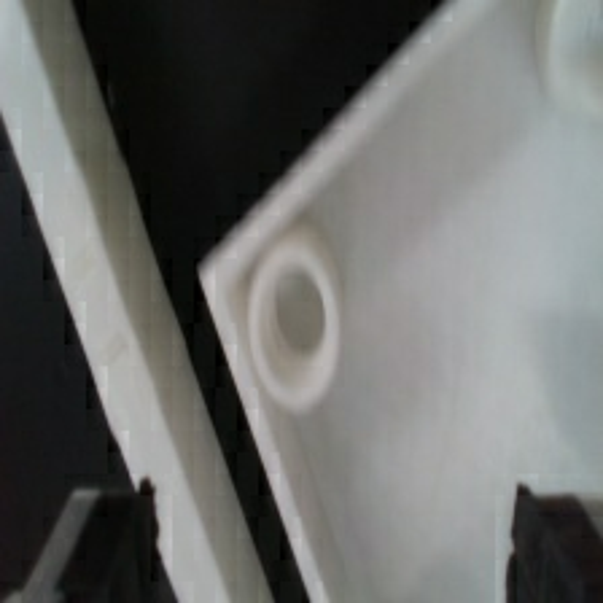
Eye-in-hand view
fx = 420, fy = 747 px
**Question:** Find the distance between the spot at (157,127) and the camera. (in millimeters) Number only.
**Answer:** 175

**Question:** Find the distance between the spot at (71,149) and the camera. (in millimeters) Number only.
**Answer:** 152

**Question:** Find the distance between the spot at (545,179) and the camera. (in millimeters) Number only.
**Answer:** 156

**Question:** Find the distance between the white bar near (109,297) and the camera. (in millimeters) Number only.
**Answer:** 158

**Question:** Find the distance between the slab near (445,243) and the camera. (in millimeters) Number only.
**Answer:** 164

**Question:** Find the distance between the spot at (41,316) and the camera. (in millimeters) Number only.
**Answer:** 194

